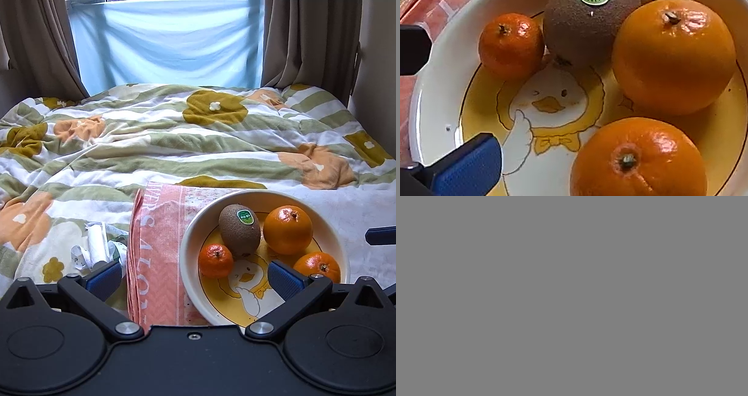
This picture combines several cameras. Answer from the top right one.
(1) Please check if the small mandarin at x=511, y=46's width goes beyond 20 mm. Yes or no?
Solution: Yes
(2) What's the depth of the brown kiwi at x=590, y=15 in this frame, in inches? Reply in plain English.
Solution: The brown kiwi at x=590, y=15 is at a depth of 9.4 in.
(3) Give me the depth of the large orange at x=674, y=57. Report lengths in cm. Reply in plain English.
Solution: The z-distance from the camera to the large orange at x=674, y=57 is 20.6 cm.
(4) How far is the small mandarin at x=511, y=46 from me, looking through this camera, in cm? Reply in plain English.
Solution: Measured from the camera, the small mandarin at x=511, y=46 is 24.0 cm away.
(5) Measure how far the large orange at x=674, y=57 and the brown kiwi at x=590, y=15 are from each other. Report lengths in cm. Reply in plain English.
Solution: A straight line from the large orange at x=674, y=57 to the brown kiwi at x=590, y=15 would be 5.8 cm long.
